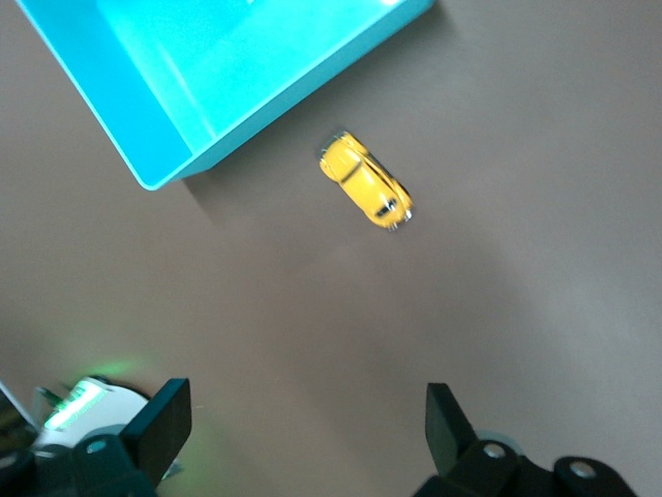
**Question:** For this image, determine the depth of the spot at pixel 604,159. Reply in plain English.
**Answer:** In this image, the depth of the spot at pixel 604,159 is roughly 37.6 centimeters.

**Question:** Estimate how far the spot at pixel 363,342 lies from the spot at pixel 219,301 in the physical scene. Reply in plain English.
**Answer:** Going straight from the spot at pixel 219,301 to the spot at pixel 363,342 covers 18.9 centimeters.

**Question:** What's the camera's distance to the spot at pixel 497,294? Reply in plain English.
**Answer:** From the viewpoint of this photo, the spot at pixel 497,294 is 43.2 centimeters away.

